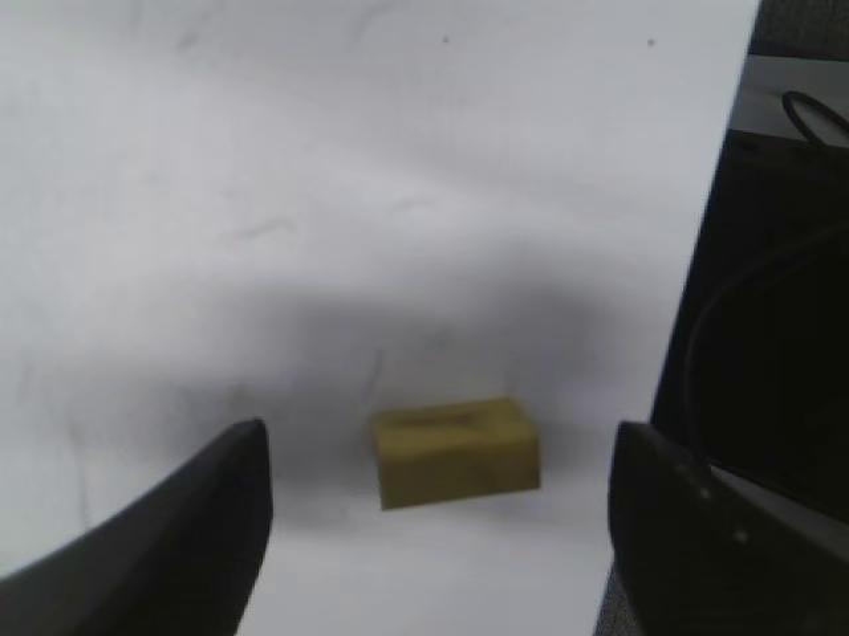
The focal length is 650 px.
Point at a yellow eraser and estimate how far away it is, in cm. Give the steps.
Position in the image: (455, 451)
Opposite edges: (378, 461), (537, 443)
Size in the image = sqrt((537 - 378)**2 + (461 - 443)**2) = 160 px
Actual size ~ 3.2 cm
Depth = focal length * actual size / size in the image = 650 * 3.2 / 160 = 13.0 cm
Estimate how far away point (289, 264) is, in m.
0.134
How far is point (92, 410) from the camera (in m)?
0.135
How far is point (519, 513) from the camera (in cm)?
15.3
